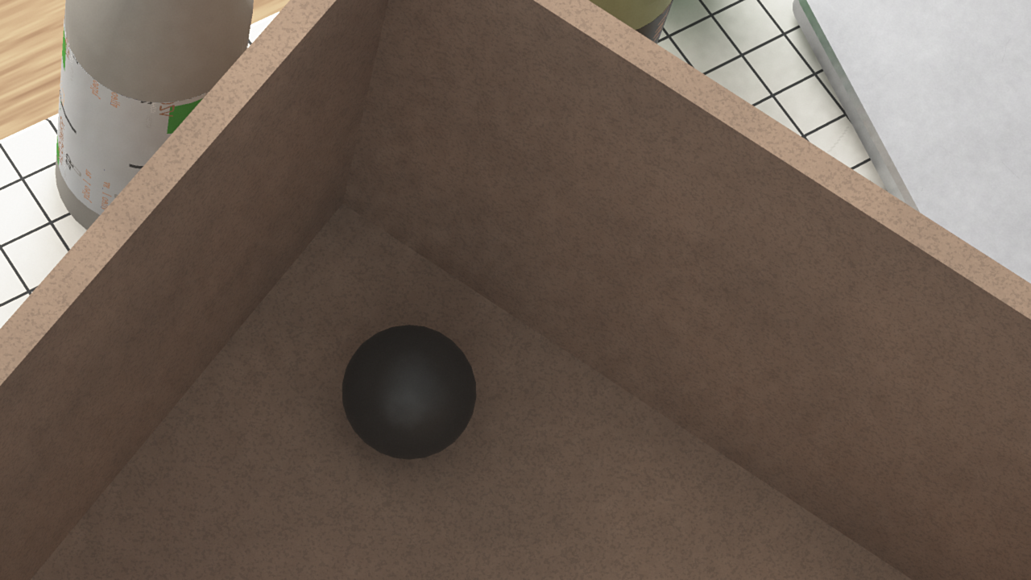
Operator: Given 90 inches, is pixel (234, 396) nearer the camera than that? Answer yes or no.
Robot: yes
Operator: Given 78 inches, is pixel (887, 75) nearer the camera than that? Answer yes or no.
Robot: yes
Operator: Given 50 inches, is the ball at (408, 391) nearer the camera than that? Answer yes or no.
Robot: yes
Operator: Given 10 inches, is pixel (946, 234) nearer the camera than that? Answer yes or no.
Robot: no
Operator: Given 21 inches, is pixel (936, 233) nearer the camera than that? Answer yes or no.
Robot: no
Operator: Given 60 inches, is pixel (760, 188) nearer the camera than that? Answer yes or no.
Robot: yes
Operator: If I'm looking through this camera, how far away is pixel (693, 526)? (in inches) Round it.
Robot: 40
